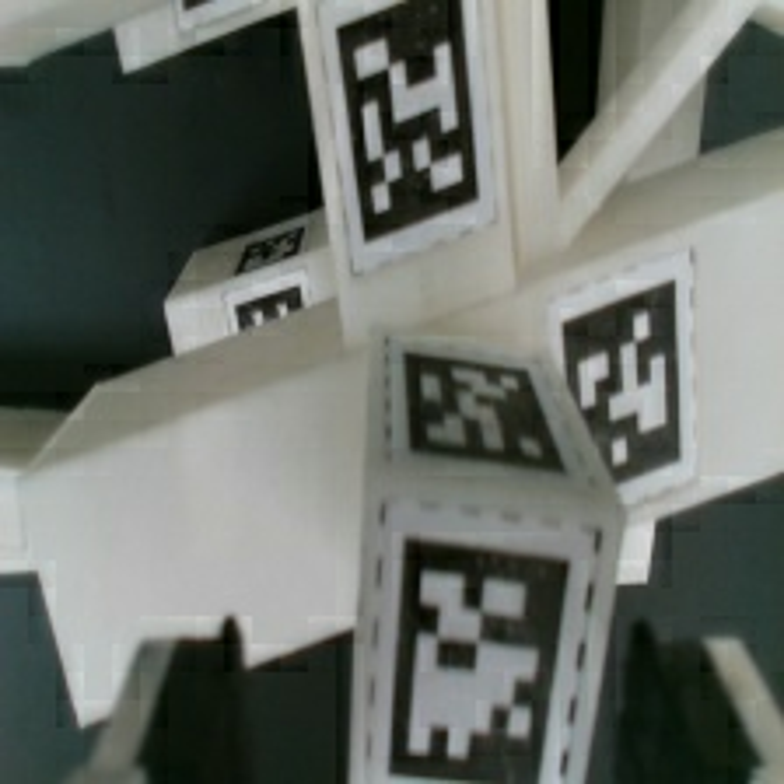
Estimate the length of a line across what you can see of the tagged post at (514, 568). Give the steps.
True span: about 3.2 cm
Endpoints: (364, 558), (612, 576)
Span in pixels = sqrt((612 - 364)^2 + (576 - 558)^2) = 249 px
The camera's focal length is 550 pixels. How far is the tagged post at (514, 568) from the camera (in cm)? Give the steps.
Distance from the camera = focal length * true span / span in pixels = 550 * 3.2 / 249 = 7.1 cm
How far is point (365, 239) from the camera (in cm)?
9.8
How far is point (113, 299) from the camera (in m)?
0.197
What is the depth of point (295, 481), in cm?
10.3
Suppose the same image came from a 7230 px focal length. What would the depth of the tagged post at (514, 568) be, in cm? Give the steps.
Distance from the camera = focal length * true span / span in pixels = 7230 * 3.2 / 249 = 92.9 cm
